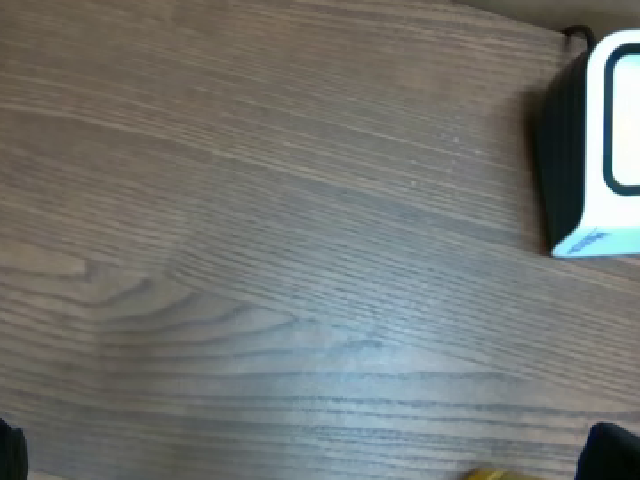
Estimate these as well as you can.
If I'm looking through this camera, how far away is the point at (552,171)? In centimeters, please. Estimated at 37.7 cm.
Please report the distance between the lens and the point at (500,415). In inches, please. 14.2 in or so.
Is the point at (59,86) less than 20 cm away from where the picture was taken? No.
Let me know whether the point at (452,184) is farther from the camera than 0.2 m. Yes.
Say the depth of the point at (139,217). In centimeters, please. The point at (139,217) sits about 35.8 cm away.
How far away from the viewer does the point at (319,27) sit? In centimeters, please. I'd say 41.0 cm.
